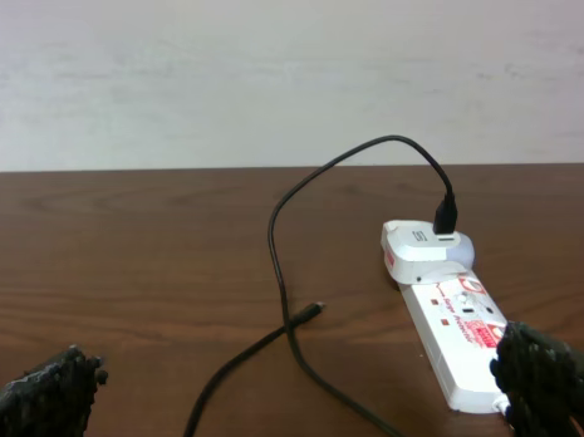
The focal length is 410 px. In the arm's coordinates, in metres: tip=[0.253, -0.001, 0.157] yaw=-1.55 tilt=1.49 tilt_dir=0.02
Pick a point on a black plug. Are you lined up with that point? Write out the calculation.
Black plug: at (446, 219)
Going straight down, the gripper lands: below the picture
Gap right in the picture ≈ 0.139 m
Gap up in the picture ≈ 0.233 m
Picture right, in the arm's axes = (cos(yaw), sin(yaw)) = (cos(-1.55), sin(-1.55)) = (0.021, -1.000)
Picture up, in the arm's axes = (-sin(yaw), cos(yaw)) = (1.000, 0.021)
Move = gap right × picture right + gap up × picture up = 0.139 × (0.021, -1.000) + 0.233 × (1.000, 0.021) = (0.236, -0.134) m
New position = tip + move = (0.253, -0.001) + (0.236, -0.134) = (0.489, -0.135) m
Length of the move = √(0.236² + (-0.134)²) = 0.271 m
Lined up (within 0.02 m)? 0.271 ≥ 0.02, so no
